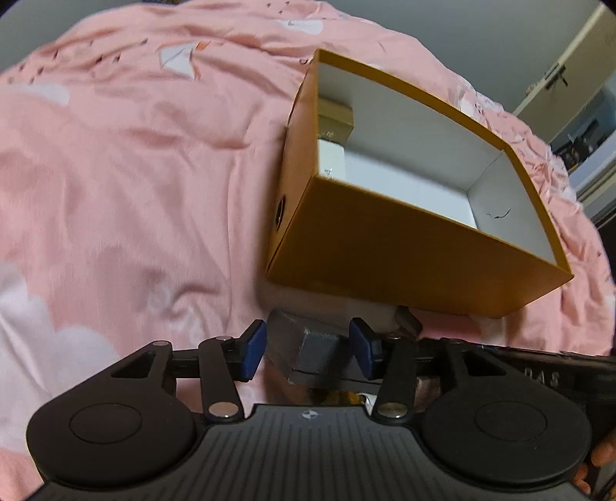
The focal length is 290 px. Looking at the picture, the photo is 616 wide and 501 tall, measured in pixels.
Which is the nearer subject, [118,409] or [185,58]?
[118,409]

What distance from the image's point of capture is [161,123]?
205 mm

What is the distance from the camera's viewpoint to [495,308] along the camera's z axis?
0.27 m

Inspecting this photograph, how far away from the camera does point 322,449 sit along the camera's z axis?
4.9cm

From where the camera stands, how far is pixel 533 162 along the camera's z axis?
27.14 inches

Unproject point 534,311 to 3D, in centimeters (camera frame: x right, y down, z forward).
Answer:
(28.4, 6.7, 27.4)

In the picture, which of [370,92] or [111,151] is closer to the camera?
[111,151]

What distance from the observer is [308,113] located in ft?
0.59

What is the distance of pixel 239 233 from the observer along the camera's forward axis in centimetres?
23.0

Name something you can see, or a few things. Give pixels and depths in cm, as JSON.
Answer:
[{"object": "grey box", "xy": [313, 346], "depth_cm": 13.3}, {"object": "orange box", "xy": [405, 247], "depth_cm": 17.7}, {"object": "white carton", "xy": [331, 159], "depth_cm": 28.0}, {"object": "tan carton", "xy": [335, 116], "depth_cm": 27.3}, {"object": "pink quilt", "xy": [134, 173], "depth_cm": 16.7}]

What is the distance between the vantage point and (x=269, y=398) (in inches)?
7.17

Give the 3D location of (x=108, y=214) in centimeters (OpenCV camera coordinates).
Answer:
(-11.6, -2.5, 13.6)

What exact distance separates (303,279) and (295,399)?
9.0 cm

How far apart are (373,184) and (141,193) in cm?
25.5

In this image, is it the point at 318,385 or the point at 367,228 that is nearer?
the point at 318,385

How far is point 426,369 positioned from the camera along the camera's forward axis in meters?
0.09

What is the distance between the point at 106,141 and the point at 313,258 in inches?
7.02

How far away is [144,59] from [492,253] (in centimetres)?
39.5
